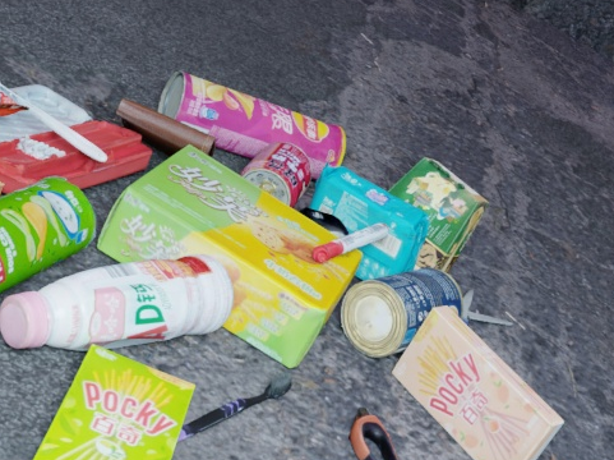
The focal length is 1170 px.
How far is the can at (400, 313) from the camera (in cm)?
114.0
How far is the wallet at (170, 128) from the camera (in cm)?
119.8
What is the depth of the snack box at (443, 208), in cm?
129.9
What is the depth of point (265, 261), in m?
1.045
